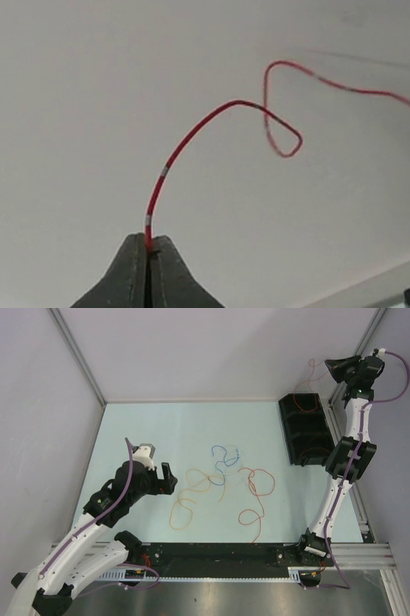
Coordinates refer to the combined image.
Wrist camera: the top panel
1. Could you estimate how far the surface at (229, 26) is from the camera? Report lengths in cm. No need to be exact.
23
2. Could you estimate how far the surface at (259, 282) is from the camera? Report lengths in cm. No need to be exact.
47
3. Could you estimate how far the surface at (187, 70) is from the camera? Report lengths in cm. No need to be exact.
25
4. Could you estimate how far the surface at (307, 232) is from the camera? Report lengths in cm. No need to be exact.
40
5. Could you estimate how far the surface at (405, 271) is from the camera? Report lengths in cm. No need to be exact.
44
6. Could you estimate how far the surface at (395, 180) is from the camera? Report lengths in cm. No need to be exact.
34
